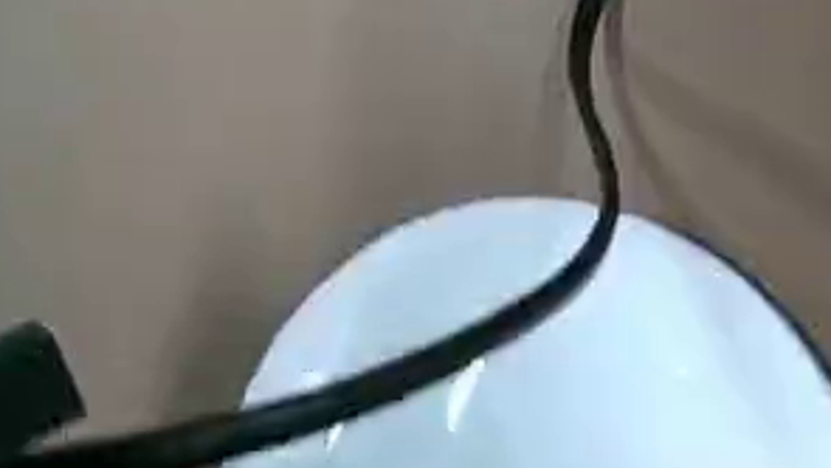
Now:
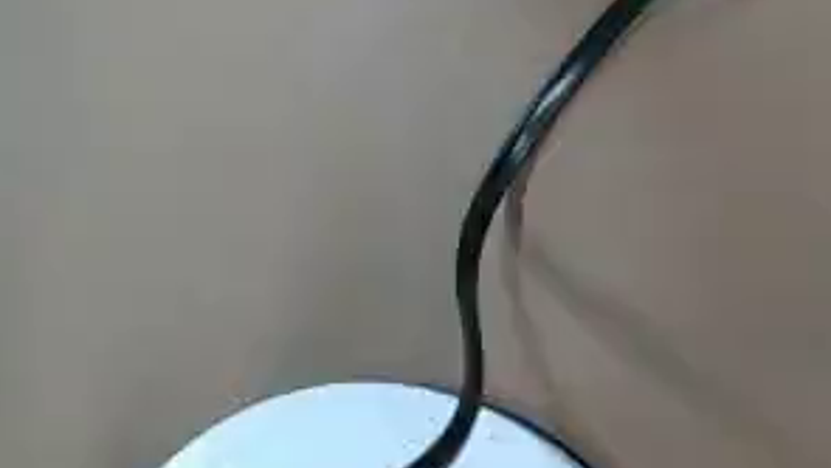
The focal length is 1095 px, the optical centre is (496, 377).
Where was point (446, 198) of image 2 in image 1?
[544, 21]
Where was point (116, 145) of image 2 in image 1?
[209, 21]
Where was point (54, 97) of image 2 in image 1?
out of view
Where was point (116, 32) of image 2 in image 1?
out of view
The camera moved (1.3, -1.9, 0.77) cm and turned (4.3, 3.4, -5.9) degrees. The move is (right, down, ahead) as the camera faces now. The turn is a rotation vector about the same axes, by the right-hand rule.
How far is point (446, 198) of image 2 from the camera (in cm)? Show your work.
Match in image 1: (544, 21)
Lens distortion: small
With the camera's turn undone = (544, 21) rotated by (-4.3, -3.4, 5.9) degrees = (510, 114)
Shift in y = 114 - 198 = -84 px
Pixels from centre = 114 - 377 = -263 px
Depth = (focal length * move down - pixels from centre * move ahead) / shift = (1095 * (-1.9) - (-263) * 0.77) / (-84) = (-2080.5 - (-202.51)) / (-84) = -1877.99 / (-84) = 22.4 cm
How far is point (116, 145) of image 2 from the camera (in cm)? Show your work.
Match in image 1: (209, 21)
Lens distortion: small
With the camera's turn undone = (209, 21) rotated by (-4.3, -3.4, 5.9) degrees = (180, 74)
Shift in y = 74 - 145 = -71 px
Pixels from centre = 74 - 377 = -303 px
Depth = (focal length * move down - pixels from centre * move ahead) / shift = (1095 * (-1.9) - (-303) * 0.77) / (-71) = (-2080.5 - (-233.31)) / (-71) = -1847.19 / (-71) = 26.0 cm
